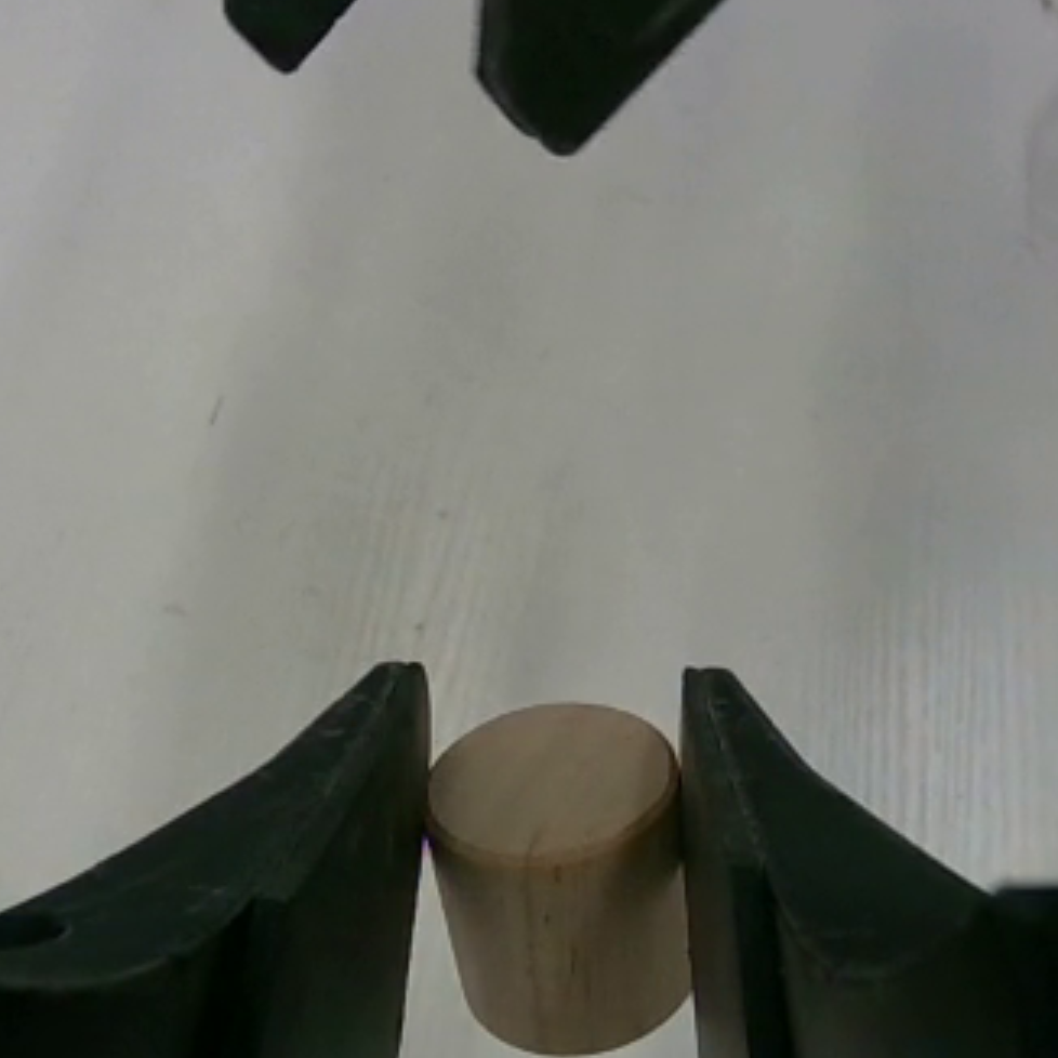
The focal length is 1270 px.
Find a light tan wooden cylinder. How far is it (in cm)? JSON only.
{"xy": [566, 877], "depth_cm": 12.4}
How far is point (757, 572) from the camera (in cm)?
36.0
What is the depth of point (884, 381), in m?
0.385
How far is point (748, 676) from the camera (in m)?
0.346
